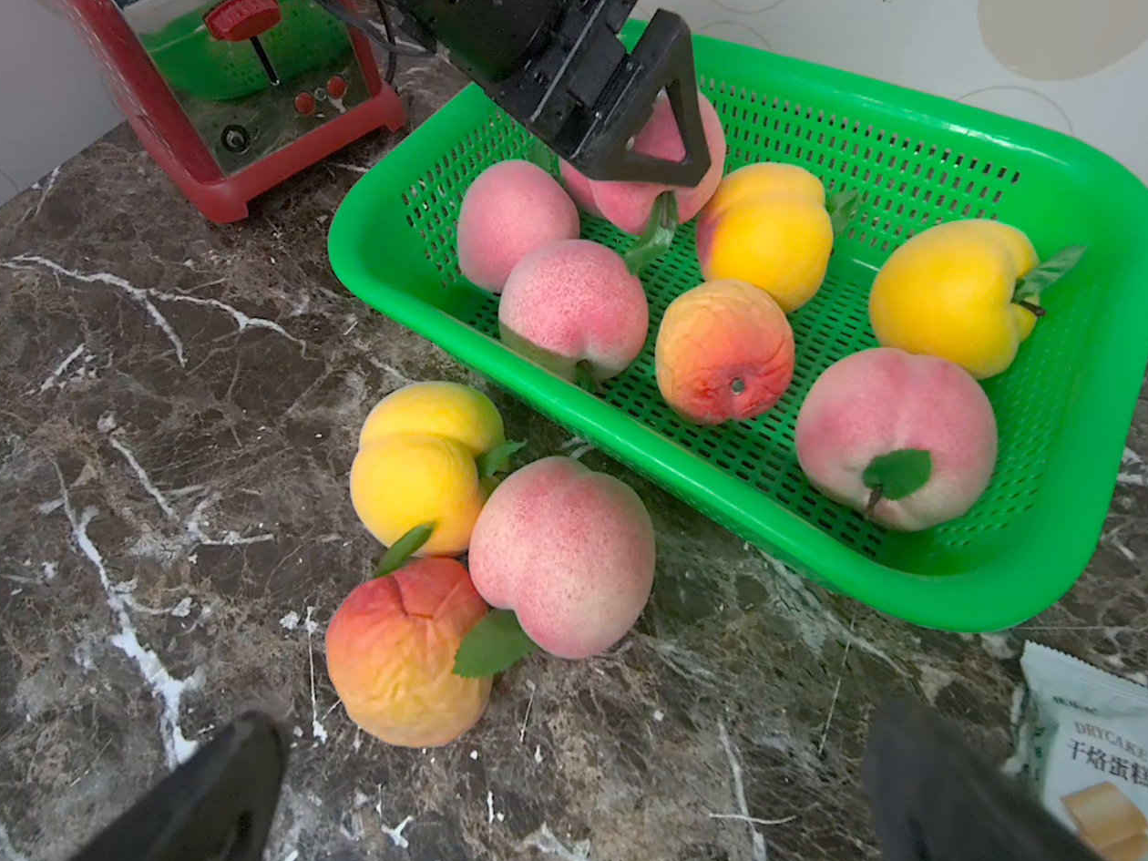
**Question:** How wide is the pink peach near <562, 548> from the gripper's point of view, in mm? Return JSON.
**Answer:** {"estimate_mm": 78}

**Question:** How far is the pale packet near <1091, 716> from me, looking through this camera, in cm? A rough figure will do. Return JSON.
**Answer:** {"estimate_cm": 25}

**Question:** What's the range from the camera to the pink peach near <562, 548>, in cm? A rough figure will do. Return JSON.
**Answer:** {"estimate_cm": 25}

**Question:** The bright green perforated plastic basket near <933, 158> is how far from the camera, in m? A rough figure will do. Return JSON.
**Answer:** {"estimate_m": 0.34}

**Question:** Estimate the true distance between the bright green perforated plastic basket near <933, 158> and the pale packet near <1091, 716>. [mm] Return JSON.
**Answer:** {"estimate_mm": 264}

